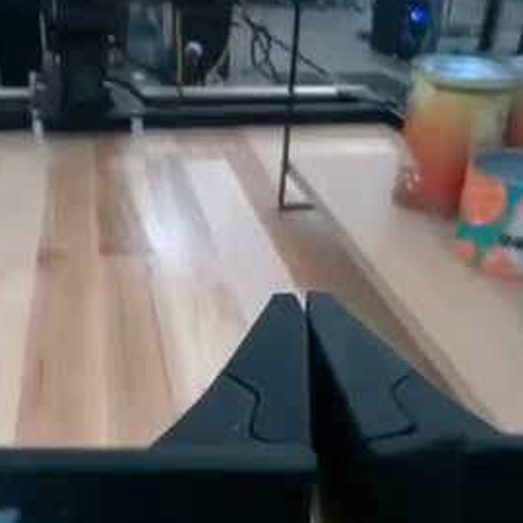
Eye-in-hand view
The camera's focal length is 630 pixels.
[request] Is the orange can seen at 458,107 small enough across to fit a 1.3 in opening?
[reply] no
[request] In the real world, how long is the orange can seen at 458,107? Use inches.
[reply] That's around 4.1 in.
